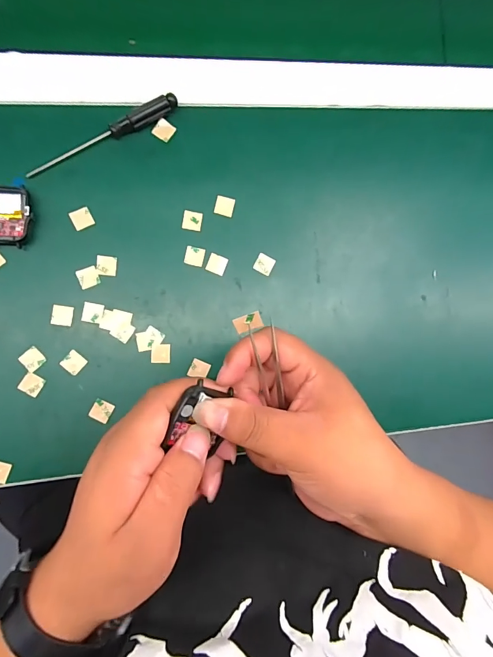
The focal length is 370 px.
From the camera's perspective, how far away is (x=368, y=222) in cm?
34.3

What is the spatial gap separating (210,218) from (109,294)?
0.348 ft

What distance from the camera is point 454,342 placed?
0.340m

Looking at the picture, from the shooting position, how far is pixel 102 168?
302mm

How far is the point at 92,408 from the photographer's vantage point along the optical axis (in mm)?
292

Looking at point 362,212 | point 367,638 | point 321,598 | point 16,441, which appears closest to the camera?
point 367,638

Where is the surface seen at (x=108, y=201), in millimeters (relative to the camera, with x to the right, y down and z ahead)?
(-113, -104, 302)

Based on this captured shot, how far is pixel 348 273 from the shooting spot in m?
0.334

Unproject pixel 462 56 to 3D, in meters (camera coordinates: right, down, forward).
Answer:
(0.817, -1.026, 1.389)

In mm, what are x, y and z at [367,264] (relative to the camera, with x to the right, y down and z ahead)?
(111, -59, 338)

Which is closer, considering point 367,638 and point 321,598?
point 367,638

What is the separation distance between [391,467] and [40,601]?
20.5 centimetres

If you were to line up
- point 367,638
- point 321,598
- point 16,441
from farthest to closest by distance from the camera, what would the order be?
1. point 16,441
2. point 321,598
3. point 367,638

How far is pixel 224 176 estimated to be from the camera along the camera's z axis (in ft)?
1.037

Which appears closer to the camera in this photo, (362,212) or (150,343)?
(150,343)

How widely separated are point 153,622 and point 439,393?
0.282 metres

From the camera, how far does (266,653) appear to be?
185mm

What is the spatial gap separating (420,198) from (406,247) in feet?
0.170

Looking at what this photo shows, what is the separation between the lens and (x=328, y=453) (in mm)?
200

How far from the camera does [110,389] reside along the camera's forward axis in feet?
0.968

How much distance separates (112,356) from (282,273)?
15.8 centimetres

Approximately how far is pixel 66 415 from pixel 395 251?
0.319 metres

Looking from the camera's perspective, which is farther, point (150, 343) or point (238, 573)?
point (150, 343)
